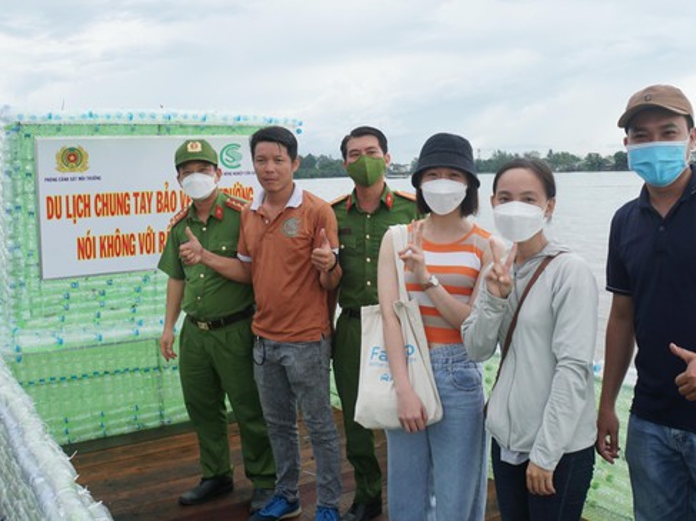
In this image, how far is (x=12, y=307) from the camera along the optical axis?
14.6 ft

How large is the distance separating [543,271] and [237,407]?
191cm

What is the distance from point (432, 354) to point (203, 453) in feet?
6.11

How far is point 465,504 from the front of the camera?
90.6 inches

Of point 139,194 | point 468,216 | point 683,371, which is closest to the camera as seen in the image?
point 683,371

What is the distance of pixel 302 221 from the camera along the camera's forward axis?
3074mm

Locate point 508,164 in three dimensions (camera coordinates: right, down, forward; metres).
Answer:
(0.47, -0.28, 2.10)

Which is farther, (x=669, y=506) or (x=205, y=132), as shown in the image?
(x=205, y=132)

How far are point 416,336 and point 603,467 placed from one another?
1.52 m

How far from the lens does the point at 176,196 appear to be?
4861mm

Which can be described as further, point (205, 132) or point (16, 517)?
point (205, 132)

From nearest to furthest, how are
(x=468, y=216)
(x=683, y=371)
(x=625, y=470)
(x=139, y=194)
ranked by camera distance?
(x=683, y=371)
(x=468, y=216)
(x=625, y=470)
(x=139, y=194)

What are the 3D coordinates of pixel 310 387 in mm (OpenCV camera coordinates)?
(-164, 559, 3131)

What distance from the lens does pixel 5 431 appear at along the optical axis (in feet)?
8.69

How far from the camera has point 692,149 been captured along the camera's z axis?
6.75ft

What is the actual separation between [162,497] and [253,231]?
5.36 ft

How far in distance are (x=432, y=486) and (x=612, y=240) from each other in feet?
3.37

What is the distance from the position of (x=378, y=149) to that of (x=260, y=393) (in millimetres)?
1221

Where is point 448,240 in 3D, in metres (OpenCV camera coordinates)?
(0.33, -0.07, 2.35)

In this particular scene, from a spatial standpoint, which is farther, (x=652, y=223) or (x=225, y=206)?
(x=225, y=206)

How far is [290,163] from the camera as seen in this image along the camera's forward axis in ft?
10.2

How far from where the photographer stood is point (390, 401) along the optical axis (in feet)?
7.52

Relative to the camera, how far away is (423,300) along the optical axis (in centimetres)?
234
